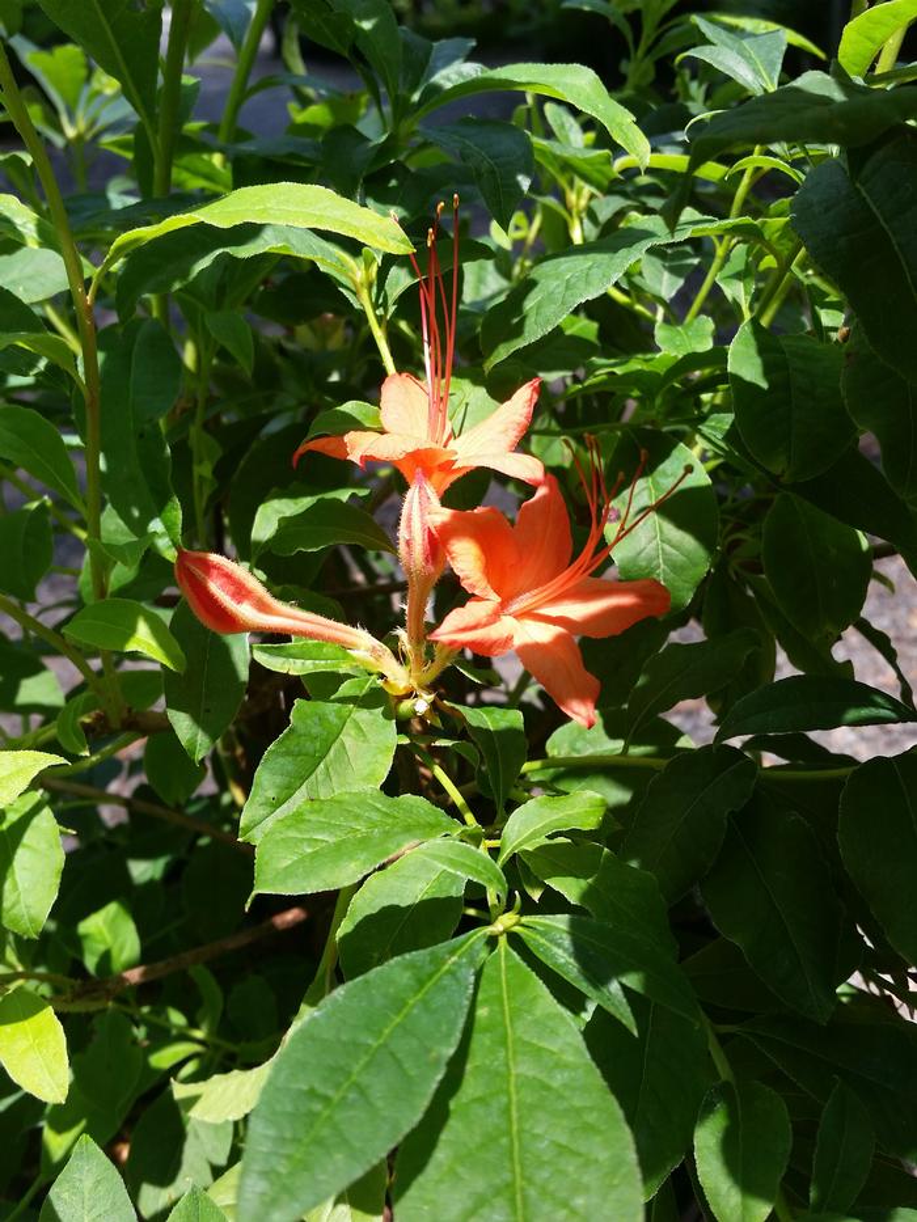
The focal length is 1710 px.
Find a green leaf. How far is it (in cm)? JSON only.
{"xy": [275, 214], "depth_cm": 30.5}
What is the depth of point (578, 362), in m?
0.390
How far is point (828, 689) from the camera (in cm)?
35.2
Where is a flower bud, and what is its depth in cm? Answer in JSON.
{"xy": [252, 604], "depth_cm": 34.1}
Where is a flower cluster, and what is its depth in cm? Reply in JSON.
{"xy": [472, 540], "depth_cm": 33.3}
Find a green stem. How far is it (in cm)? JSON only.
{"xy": [666, 759], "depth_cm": 37.1}
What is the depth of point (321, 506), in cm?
36.3
